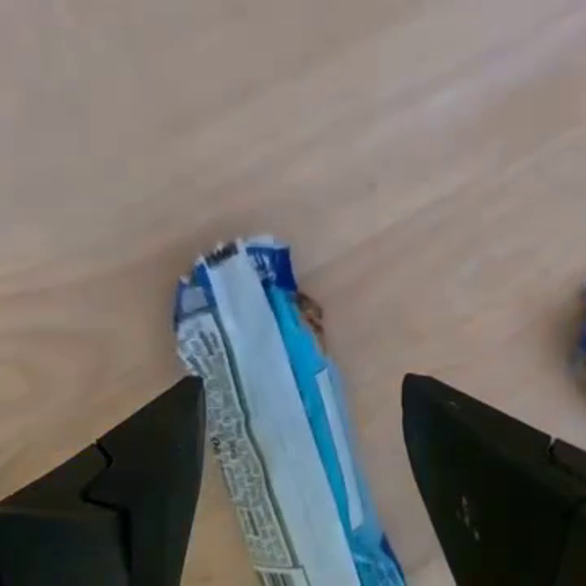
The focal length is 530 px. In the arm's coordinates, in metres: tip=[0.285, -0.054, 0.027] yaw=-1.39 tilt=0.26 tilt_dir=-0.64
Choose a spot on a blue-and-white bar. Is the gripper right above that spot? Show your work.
Blue-and-white bar: pixel (272, 409)
Spot straight below the gripper: (272, 355)
Gap right in the image ~ 0.001 m
Gap up in the image ~ -0.015 m
Image right, in the arm's axes = (cos(yaw), sin(yaw)) = (cos(-1.39), sin(-1.39)) = (0.180, -0.984)
Image up, in the arm's axes = (-sin(yaw), cos(yaw)) = (0.984, 0.180)
Move = gap right * image right + gap up * image up = 0.001 * (0.180, -0.984) + (-0.015) * (0.984, 0.180) = (-0.015, -0.004) m
New position = tip + move = (0.285, -0.054) + (-0.015, -0.004) = (0.270, -0.058) m
Distance to move = sqrt((-0.015)**2 + (-0.004)**2) = 0.016 m
Lined up (within 0.02 m)? 0.016 < 0.02, so yes
